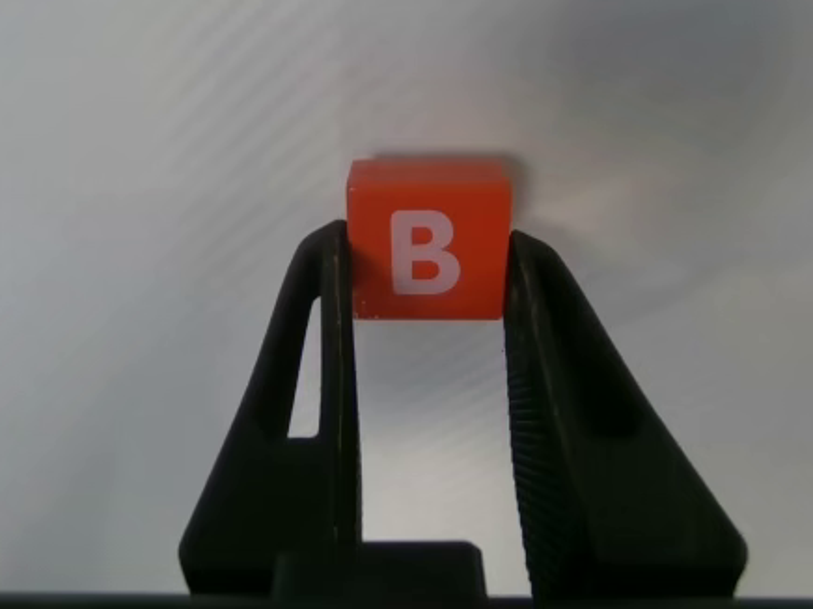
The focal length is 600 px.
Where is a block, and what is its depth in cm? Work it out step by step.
Pixel: (429, 202)
Endpoints: (429, 157), (429, 319)
Span in pixels = 319 − 157 = 162 px
Actual span ≈ 3.3 cm
Depth = focal length × actual span ÷ span in pixels = 600 × 3.3 ÷ 162 = 12.2 cm
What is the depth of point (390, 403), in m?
0.163
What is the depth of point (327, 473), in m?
0.074
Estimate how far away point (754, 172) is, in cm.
12.4
